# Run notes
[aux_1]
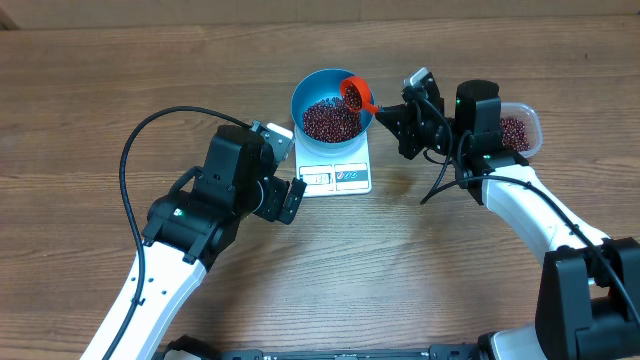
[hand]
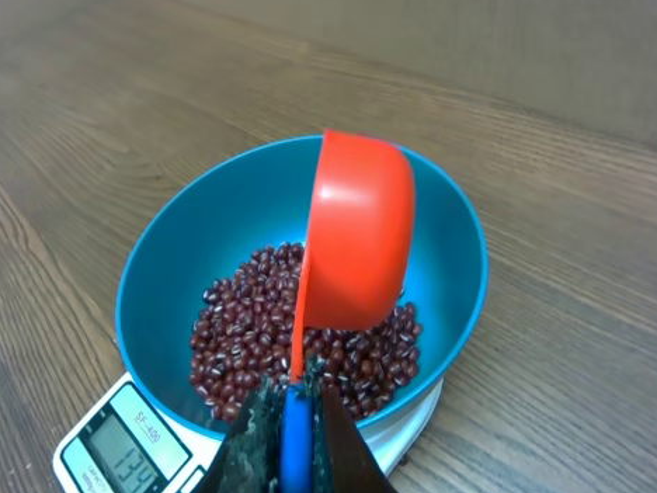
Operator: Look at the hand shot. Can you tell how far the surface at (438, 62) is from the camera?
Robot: 44.5 centimetres.
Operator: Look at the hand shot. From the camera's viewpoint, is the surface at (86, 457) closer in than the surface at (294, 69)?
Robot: Yep.
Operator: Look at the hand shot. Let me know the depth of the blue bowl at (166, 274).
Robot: 23.9 centimetres.
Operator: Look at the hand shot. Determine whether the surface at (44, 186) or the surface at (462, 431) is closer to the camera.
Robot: The surface at (462, 431).
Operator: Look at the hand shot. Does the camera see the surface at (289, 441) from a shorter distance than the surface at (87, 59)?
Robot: Yep.
